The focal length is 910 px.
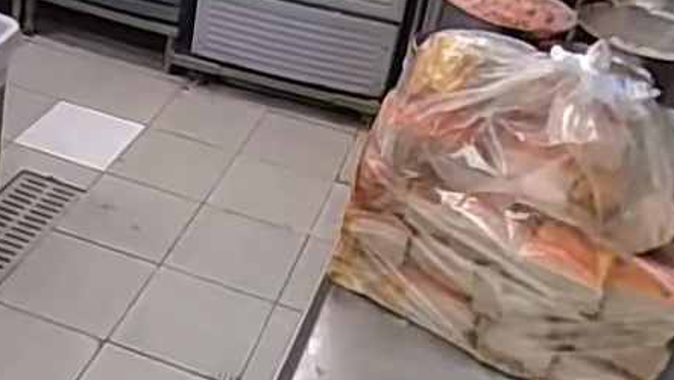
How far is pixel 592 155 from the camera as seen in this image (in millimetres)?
793

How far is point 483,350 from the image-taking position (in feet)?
2.955

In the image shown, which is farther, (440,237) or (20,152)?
(20,152)

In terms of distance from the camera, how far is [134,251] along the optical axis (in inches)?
92.54

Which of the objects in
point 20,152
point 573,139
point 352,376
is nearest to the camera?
point 573,139

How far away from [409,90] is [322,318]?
0.237 metres

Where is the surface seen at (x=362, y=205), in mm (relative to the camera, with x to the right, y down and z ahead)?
(22, 14, 896)

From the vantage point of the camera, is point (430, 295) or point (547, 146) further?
point (430, 295)

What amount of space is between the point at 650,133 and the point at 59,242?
1.828 metres

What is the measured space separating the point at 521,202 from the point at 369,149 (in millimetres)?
152

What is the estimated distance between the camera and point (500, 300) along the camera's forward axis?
86.0cm

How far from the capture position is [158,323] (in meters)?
2.141

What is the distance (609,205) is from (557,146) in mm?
72

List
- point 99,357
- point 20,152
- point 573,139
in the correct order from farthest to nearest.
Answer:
point 20,152, point 99,357, point 573,139

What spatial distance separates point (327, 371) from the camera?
853 mm

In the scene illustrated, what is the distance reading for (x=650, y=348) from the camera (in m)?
0.830

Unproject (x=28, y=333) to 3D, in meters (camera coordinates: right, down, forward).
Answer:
(-0.709, 0.331, 2.050)

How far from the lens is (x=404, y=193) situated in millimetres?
863

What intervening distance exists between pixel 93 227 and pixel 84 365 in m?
0.504

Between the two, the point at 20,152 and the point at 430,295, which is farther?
the point at 20,152

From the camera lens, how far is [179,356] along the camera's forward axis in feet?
6.785

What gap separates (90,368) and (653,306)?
1.465 m

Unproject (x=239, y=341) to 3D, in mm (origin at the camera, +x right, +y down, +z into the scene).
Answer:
(-231, 347, 2134)
